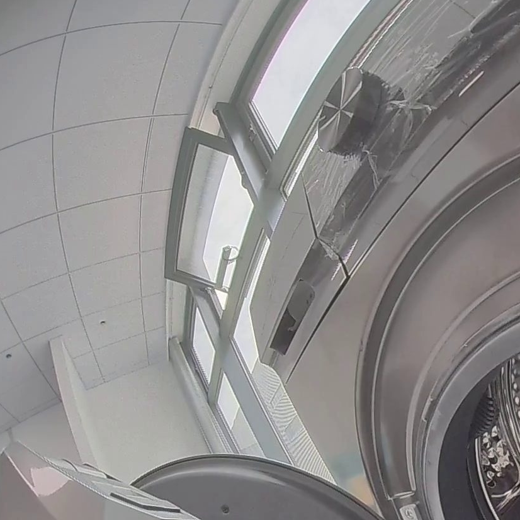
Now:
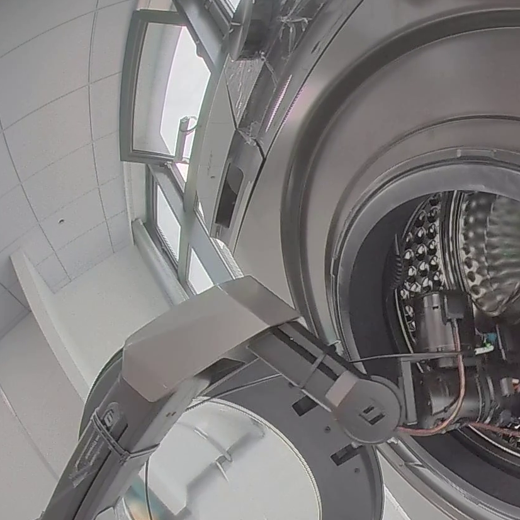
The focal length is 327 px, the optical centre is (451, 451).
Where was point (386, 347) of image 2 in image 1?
[467, 501]
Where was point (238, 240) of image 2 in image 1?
[294, 370]
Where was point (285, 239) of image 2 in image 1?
[361, 375]
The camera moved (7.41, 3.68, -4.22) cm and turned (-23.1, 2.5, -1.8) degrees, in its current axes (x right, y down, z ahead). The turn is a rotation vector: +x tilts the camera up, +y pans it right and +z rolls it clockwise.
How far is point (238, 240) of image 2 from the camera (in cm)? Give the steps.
In image 1: (294, 370)
Lens distortion: too large to triangulate
Depth ≈ 29.8 cm
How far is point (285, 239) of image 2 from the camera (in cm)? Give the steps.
In image 1: (361, 375)
Lens distortion: too large to triangulate
Depth ≈ 25.3 cm
